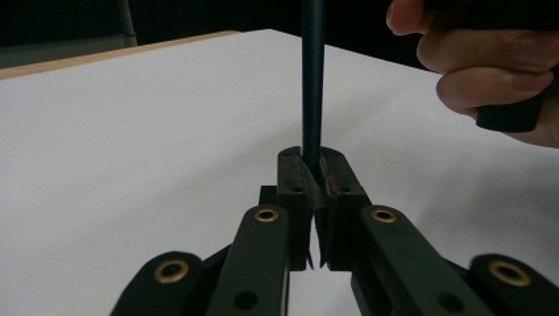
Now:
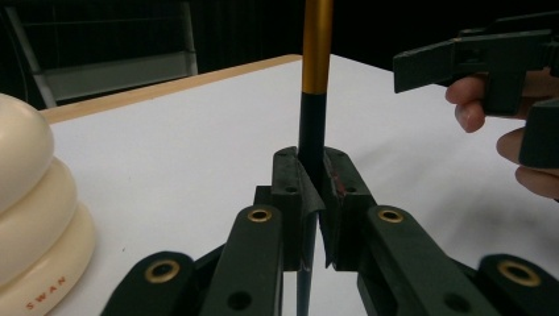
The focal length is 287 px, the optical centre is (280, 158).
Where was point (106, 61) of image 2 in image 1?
[25, 43]
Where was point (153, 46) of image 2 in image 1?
[85, 28]
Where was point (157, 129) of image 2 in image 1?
[36, 107]
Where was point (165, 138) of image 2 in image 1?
[43, 118]
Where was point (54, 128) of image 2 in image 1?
out of view
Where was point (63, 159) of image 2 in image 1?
out of view
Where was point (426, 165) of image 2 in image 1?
[357, 137]
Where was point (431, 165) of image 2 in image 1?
[362, 137]
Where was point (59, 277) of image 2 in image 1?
out of view
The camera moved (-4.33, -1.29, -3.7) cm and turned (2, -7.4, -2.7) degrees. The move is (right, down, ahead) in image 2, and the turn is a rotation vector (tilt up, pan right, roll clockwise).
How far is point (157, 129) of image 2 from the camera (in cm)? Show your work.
In image 1: (36, 107)
Lens distortion: small
Corrected for the turn = (36, 107) rotated by (-2, 7.4, 2.7) degrees = (97, 112)
Shift in x = 97 − 157 = -60 px
Pixels from centre = 97 − 280 = -183 px
Depth = (focal length × move right − pixels from centre × move ahead) ÷ shift = (287 × (-4.33) − (-183) × (-3.7)) ÷ (-60) = (-1242.71 − 677.1) ÷ (-60) = -1919.81 ÷ (-60) = 32.0 cm
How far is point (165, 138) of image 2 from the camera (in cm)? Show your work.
In image 1: (43, 118)
Lens distortion: small
Corrected for the turn = (43, 118) rotated by (-2, 7.4, 2.7) degrees = (102, 122)
Shift in x = 102 − 165 = -63 px
Pixels from centre = 102 − 280 = -178 px
Depth = (focal length × move right − pixels from centre × move ahead) ÷ shift = (287 × (-4.33) − (-178) × (-3.7)) ÷ (-63) = (-1242.71 − 658.6) ÷ (-63) = -1901.31 ÷ (-63) = 30.2 cm
